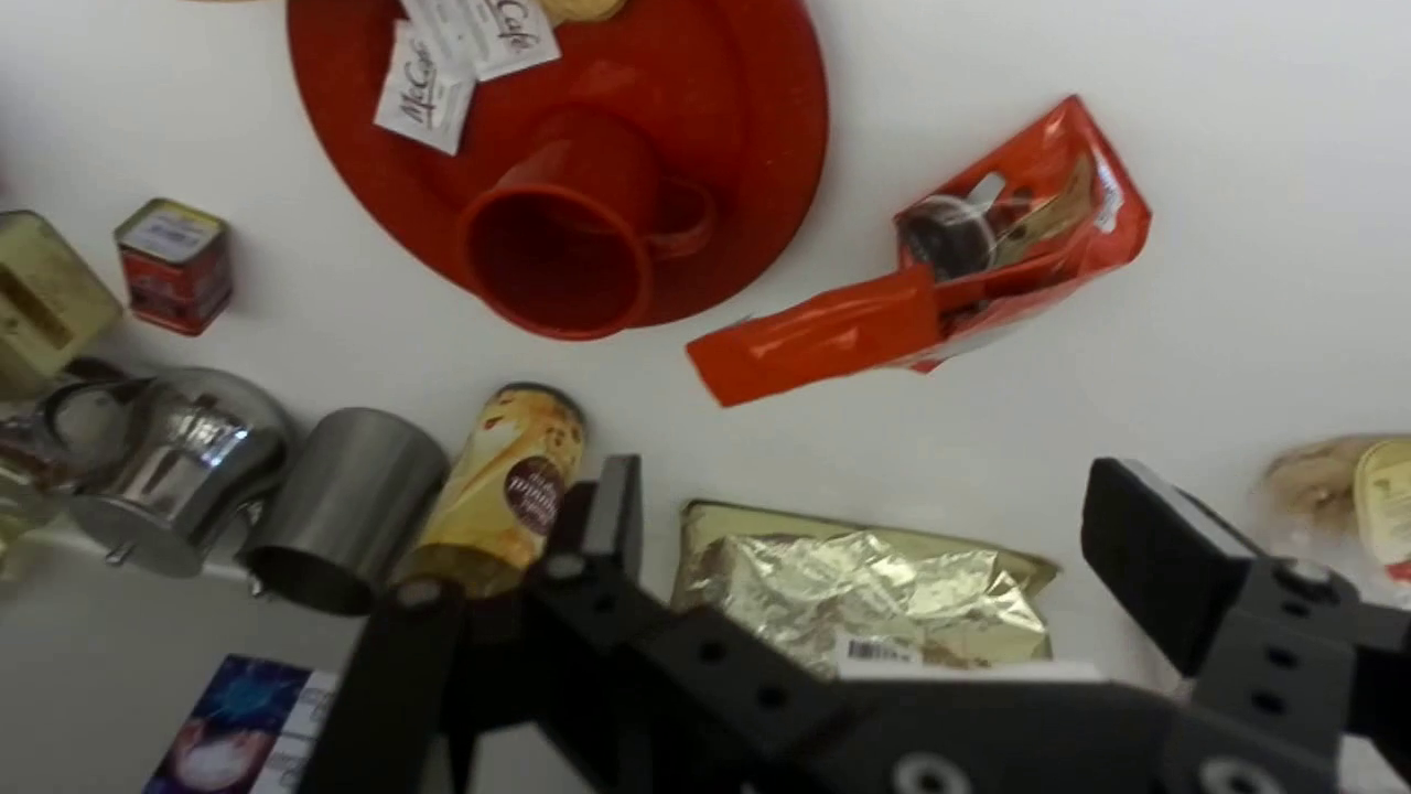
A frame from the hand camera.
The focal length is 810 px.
**Question:** Does the red mug near x=570, y=233 measure less than 0.059 meters from side to side?
**Answer:** no

**Question:** Say which is nearer to the lens: the packet near x=1031, y=224 or the red mug near x=570, y=233.
**Answer:** Looks like the packet.

**Question:** If you measured from the camera, would the red plate near x=702, y=67 or the gold foil bag near x=825, y=582 be closer?
**Answer:** The red plate is the nearer one.

